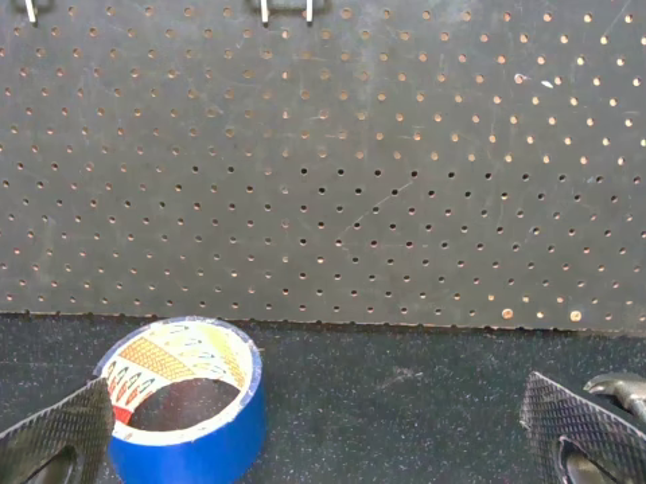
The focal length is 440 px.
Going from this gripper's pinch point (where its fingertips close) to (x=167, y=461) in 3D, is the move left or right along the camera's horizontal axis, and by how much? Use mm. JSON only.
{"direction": "left", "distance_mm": 70}

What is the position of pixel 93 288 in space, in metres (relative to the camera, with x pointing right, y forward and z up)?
(-0.179, 0.341, -0.036)

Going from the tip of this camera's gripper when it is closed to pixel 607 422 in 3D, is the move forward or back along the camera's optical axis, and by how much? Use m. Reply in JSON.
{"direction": "back", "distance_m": 0.025}

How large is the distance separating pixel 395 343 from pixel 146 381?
171 mm

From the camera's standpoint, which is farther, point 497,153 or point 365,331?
point 365,331

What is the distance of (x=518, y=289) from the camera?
1.059 feet

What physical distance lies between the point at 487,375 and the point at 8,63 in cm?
38.7

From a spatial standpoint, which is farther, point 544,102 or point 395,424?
point 544,102

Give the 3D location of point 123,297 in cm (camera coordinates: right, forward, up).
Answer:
(-15.6, 34.2, -4.4)

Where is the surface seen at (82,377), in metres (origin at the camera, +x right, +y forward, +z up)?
(-0.163, 0.295, -0.092)

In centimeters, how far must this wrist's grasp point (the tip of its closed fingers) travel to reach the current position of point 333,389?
19.9

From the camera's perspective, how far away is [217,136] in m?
0.301

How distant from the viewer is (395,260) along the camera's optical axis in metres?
0.321

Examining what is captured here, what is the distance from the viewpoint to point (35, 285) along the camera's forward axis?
34.3 centimetres

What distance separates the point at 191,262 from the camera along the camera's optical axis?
1.081 feet

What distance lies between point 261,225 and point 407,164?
0.362 ft

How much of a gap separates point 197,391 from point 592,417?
251 mm

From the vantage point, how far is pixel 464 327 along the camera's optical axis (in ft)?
1.095

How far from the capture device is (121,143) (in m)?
0.305

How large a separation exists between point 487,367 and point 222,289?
0.199 meters

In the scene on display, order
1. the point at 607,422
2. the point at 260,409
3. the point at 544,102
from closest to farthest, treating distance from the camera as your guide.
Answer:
the point at 607,422, the point at 260,409, the point at 544,102

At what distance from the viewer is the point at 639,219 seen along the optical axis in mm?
304

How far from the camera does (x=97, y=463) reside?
8.9 centimetres

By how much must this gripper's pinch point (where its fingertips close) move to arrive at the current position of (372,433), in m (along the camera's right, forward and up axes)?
(0.030, 0.160, -0.082)

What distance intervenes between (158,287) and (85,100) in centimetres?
14.2

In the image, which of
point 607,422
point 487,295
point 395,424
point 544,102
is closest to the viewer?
point 607,422

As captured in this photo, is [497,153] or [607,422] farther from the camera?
[497,153]
